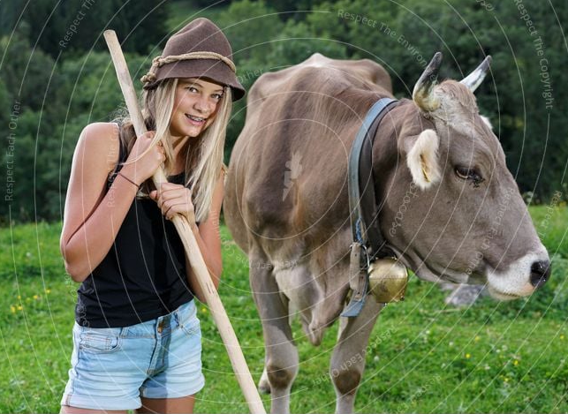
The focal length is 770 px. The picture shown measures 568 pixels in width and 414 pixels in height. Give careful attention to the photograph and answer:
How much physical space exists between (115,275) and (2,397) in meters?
2.69

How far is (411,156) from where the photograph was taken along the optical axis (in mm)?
3479

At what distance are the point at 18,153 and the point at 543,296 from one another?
24.1 meters

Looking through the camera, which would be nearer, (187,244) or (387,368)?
(187,244)

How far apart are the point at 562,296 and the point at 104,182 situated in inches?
216

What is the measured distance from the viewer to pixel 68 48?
75.1 ft

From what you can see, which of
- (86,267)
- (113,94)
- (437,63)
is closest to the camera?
(86,267)

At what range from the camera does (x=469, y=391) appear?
5613 millimetres

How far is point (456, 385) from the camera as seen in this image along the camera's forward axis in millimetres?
5715

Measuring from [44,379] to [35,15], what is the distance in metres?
21.2

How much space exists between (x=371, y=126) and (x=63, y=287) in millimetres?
4985

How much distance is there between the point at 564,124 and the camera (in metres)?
25.6

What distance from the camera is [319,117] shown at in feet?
15.2

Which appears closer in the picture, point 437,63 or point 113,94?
point 437,63

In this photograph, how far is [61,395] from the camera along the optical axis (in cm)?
523

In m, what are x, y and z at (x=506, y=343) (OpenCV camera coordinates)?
(1.84, 1.13, 6.31)

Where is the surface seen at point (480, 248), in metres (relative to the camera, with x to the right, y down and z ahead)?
(0.93, 0.20, 3.63)

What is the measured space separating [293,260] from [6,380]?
7.86 ft

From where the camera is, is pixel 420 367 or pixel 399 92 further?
pixel 399 92

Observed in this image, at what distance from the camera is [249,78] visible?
10.5 metres

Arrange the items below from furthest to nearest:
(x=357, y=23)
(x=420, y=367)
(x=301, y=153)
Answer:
(x=357, y=23), (x=420, y=367), (x=301, y=153)

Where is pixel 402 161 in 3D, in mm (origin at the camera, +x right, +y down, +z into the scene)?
(583, -222, 3762)

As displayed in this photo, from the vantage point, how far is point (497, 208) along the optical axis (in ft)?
11.6
